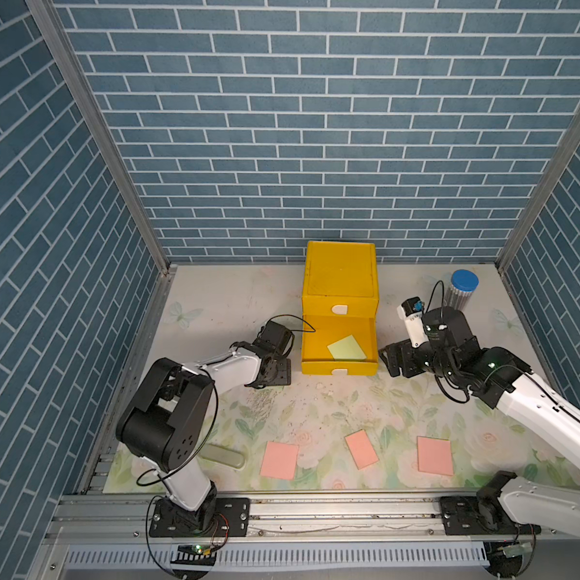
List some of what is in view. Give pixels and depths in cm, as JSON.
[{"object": "translucent green eraser block", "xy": [235, 459], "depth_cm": 80.0}]
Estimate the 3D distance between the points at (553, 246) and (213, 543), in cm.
112.6
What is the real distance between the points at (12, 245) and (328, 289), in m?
0.632
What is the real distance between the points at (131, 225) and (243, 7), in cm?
66.3
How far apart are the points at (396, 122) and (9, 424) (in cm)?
104.2
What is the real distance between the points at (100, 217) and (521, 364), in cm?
100.8
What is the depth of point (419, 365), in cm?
67.5
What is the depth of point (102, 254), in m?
0.923
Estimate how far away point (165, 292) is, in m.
1.186
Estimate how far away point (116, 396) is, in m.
0.977
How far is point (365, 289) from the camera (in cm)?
87.9
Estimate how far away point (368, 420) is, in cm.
89.4
